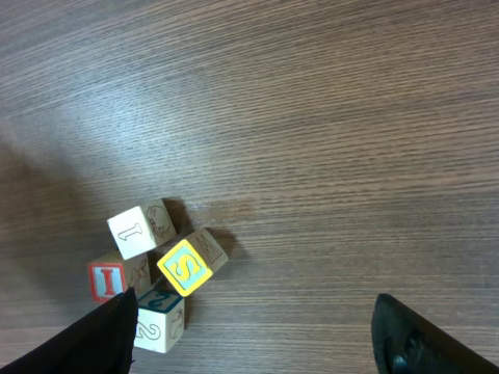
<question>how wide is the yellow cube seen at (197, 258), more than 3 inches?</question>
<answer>no</answer>
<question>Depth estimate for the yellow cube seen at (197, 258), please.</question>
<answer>about 8.3 inches</answer>
